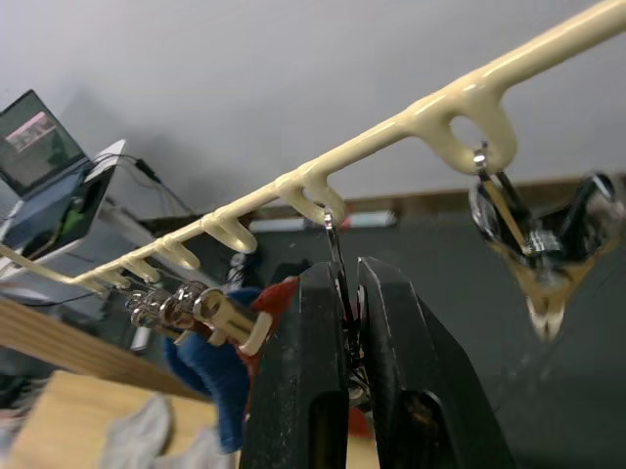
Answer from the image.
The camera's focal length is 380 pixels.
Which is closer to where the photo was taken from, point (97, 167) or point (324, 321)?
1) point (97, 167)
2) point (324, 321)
2)

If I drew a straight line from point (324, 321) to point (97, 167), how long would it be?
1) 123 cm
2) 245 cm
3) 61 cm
1)

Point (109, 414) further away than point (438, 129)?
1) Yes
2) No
1)

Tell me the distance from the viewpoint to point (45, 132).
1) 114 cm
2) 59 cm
1)

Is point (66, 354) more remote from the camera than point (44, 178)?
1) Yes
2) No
2)

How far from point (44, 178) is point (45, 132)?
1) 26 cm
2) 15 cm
2)

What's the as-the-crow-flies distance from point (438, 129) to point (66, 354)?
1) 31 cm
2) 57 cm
2)

